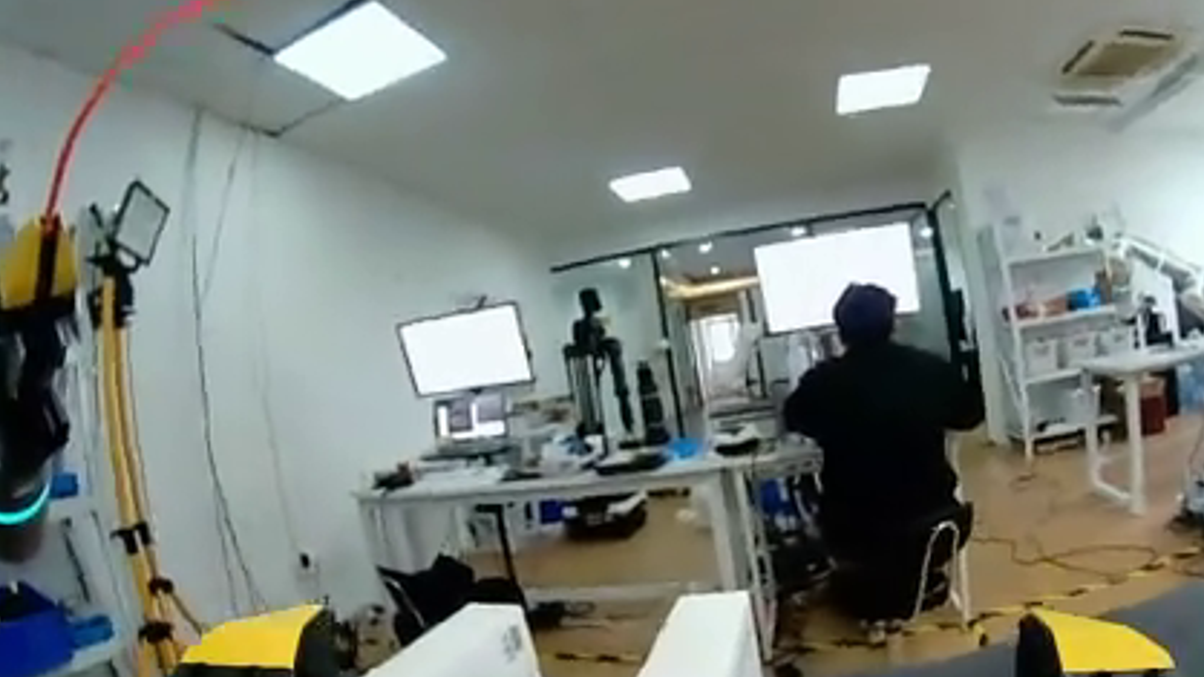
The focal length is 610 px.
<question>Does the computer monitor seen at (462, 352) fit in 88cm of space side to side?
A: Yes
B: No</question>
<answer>A</answer>
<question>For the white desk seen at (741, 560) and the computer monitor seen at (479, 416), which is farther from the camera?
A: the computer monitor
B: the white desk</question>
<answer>A</answer>
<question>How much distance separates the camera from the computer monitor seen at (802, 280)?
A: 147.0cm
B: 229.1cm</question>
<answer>B</answer>
